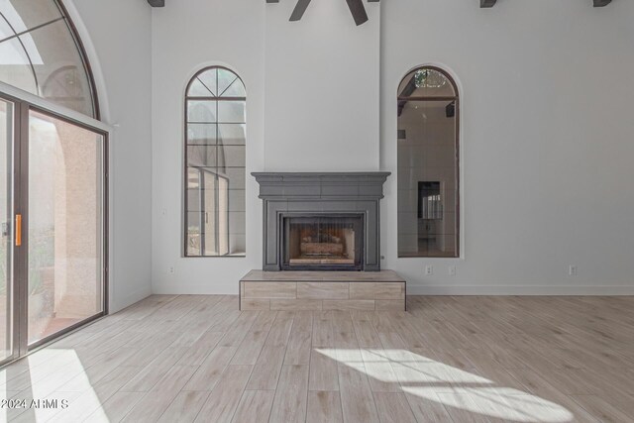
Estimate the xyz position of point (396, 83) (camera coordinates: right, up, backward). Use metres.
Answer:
(1.06, 1.69, -4.92)

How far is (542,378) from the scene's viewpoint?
2463mm

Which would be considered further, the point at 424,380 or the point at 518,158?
the point at 518,158

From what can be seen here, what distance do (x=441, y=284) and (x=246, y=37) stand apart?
4.17m

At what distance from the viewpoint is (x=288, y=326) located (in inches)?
142

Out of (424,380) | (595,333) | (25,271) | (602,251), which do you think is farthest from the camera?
(602,251)

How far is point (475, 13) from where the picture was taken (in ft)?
16.0

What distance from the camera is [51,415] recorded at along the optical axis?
1994 millimetres

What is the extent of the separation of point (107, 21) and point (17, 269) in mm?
2736

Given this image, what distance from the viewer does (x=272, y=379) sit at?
2.44 metres

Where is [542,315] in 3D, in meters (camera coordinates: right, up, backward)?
(2.41, -1.11, -3.97)

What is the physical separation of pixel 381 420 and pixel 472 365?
3.44ft

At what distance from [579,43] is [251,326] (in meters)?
5.40

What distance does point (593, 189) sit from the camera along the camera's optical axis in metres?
4.84

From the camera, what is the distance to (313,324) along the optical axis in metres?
3.66

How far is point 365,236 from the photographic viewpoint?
15.7 feet

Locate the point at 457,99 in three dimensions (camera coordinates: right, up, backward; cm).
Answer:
(187, 150, -496)

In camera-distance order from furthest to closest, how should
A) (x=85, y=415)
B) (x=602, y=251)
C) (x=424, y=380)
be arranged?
1. (x=602, y=251)
2. (x=424, y=380)
3. (x=85, y=415)

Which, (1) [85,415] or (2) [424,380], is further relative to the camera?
(2) [424,380]

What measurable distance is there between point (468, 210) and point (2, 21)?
16.4 feet

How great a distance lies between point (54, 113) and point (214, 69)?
7.58 feet

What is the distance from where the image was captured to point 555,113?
4852 mm
